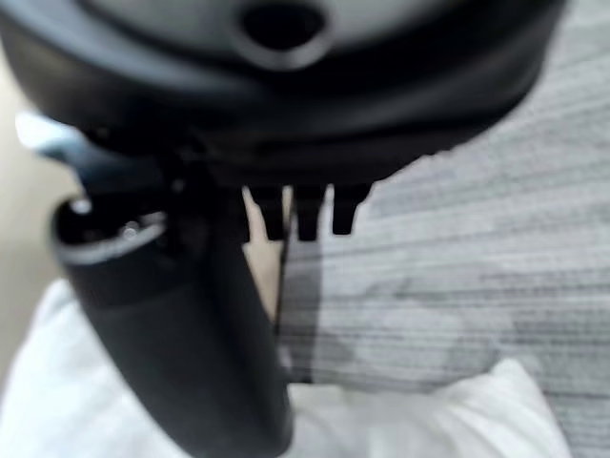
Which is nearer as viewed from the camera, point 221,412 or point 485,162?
point 221,412

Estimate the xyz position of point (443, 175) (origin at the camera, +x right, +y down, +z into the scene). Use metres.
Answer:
(0.227, -0.104, 0.470)

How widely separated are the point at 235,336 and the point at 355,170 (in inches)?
2.22

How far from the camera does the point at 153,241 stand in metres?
0.064

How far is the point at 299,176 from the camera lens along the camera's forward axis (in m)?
0.067

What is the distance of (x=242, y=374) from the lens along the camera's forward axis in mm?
87

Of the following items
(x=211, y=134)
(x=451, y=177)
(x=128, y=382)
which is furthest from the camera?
(x=451, y=177)

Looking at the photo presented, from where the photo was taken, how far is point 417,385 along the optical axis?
1.240 ft

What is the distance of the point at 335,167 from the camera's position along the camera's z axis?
6.3cm

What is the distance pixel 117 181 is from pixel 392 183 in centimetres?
50.8

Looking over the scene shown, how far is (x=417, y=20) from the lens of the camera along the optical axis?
1.68 inches

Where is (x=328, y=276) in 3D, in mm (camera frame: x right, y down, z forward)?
(44, 68, 521)

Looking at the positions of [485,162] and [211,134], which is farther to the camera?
[485,162]

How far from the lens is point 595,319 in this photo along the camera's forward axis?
0.312 meters

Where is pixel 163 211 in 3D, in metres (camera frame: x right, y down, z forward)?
(-0.031, -0.006, 0.064)

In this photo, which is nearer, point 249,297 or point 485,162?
point 249,297

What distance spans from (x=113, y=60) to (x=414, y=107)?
0.157ft

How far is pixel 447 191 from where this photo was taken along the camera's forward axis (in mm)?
455

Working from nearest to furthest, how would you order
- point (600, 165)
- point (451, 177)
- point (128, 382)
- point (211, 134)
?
point (211, 134), point (128, 382), point (600, 165), point (451, 177)

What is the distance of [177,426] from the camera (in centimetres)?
9.0

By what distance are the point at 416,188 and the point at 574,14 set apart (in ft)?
1.229

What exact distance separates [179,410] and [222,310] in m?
0.037
